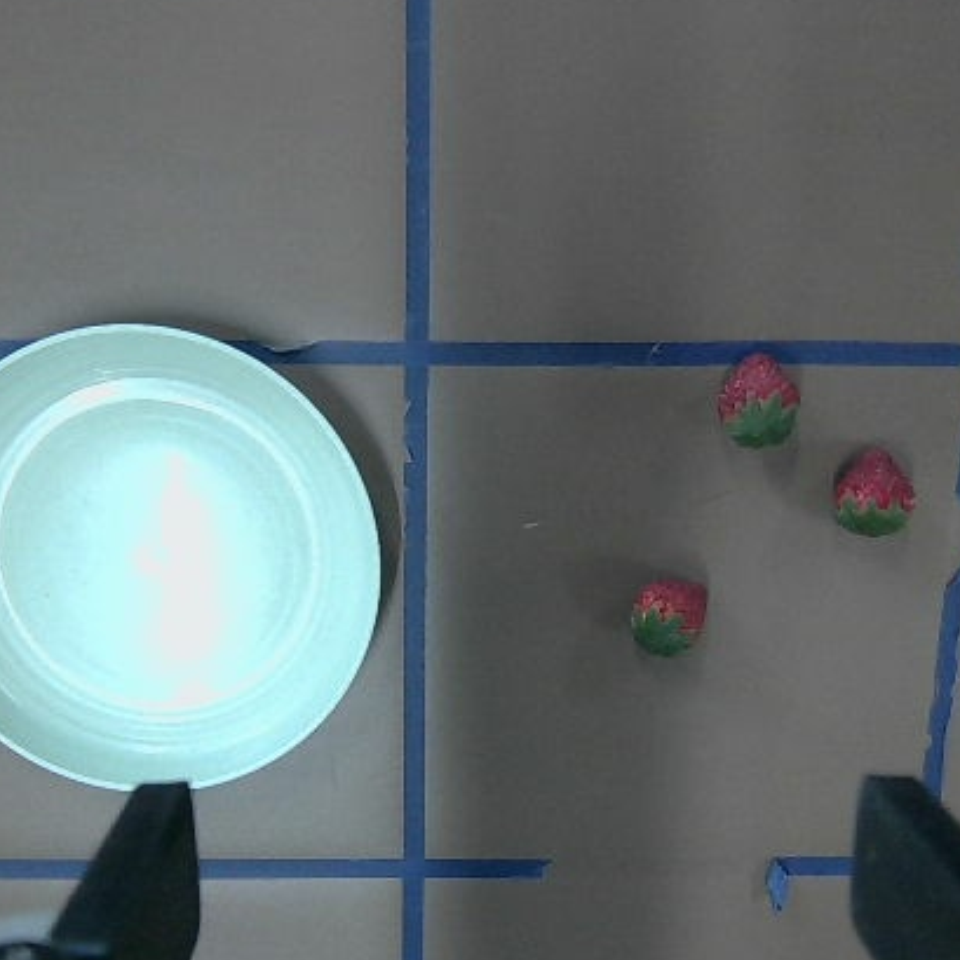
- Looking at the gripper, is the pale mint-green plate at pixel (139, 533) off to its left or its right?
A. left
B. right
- A
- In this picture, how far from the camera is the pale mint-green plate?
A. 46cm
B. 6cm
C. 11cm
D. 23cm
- A
